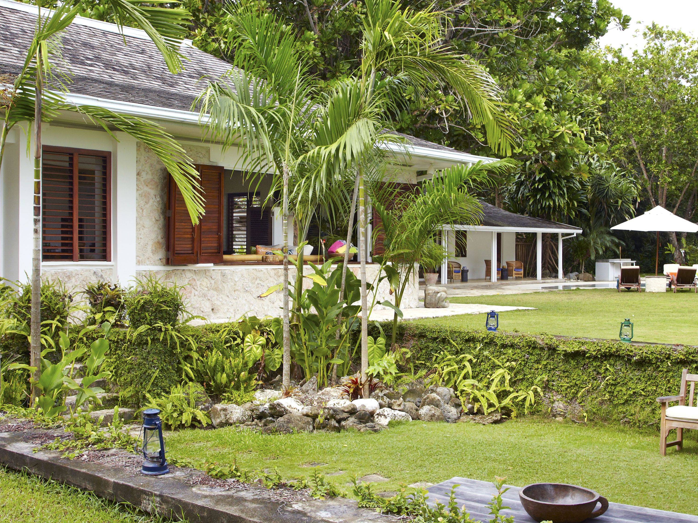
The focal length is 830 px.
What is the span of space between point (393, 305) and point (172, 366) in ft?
8.49

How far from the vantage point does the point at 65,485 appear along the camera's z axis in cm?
464

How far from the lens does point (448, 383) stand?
28.9 feet

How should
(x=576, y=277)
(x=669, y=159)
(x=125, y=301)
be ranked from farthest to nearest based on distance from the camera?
(x=669, y=159) → (x=576, y=277) → (x=125, y=301)

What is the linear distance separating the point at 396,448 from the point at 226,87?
5.54 m

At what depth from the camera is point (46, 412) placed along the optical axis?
21.0ft

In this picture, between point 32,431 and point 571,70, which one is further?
point 571,70

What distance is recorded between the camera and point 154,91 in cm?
1186

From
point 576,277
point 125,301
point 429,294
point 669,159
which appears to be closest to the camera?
point 125,301

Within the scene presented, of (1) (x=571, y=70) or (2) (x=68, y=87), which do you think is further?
(1) (x=571, y=70)

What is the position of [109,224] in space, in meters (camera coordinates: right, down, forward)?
(-3.26, -0.50, 11.47)

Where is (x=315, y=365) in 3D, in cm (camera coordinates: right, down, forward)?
(-36, 112, 906)

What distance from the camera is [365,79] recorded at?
27.4 ft

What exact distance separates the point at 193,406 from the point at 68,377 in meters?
1.30

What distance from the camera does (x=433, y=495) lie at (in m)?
4.04

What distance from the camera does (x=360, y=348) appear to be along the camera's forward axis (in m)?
8.96

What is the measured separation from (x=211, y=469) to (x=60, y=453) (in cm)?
100

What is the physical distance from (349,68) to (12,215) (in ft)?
36.4

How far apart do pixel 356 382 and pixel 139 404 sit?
212 cm

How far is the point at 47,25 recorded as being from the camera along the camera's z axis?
6.44 meters

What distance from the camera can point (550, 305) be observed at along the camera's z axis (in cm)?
1800

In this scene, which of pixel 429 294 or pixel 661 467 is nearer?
pixel 661 467

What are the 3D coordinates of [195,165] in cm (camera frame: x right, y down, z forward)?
(-226, -142, 1232)
